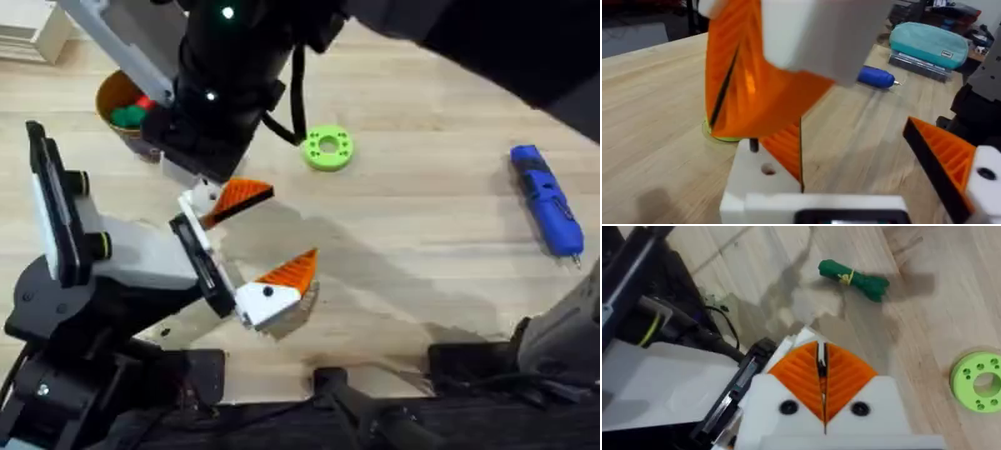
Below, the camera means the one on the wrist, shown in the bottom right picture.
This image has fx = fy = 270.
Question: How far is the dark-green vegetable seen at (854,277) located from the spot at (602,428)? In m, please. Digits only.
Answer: 0.304

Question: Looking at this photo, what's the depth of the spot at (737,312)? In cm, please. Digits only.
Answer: 42.0

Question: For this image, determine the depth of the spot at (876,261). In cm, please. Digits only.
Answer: 36.9

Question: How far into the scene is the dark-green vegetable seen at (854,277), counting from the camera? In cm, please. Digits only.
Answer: 35.9

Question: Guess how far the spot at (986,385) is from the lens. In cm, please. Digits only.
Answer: 37.6

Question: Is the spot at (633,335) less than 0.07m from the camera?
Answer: no

